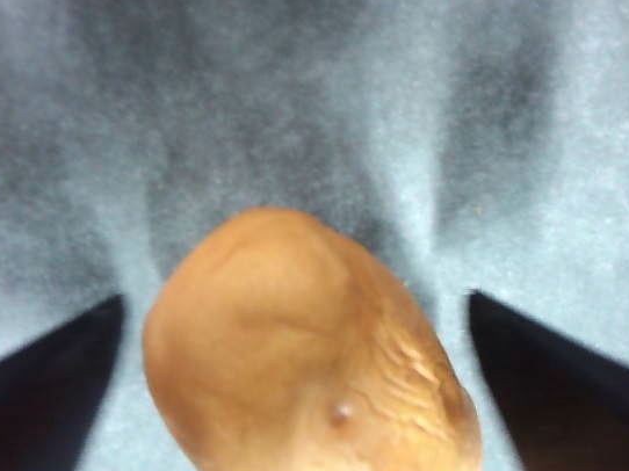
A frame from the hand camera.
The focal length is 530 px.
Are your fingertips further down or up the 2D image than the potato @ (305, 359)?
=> up
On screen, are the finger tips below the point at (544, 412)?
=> no
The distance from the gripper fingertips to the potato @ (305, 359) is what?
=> 39 millimeters
